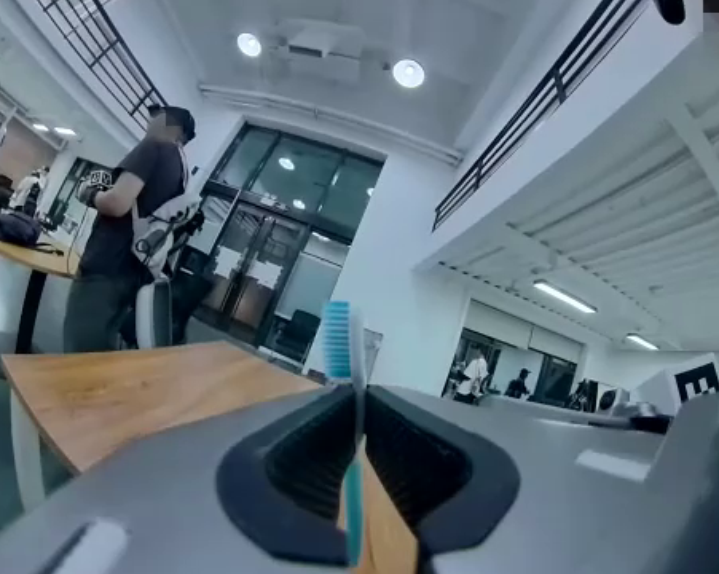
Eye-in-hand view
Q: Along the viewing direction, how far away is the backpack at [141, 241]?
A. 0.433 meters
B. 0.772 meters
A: B
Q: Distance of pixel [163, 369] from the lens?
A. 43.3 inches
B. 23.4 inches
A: B
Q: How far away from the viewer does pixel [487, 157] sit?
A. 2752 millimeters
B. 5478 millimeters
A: A
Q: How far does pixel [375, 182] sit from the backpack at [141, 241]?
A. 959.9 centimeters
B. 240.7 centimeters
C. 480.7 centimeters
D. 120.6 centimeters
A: C
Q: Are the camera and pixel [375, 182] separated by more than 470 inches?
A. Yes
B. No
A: B
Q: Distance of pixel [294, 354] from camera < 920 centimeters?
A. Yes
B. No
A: A
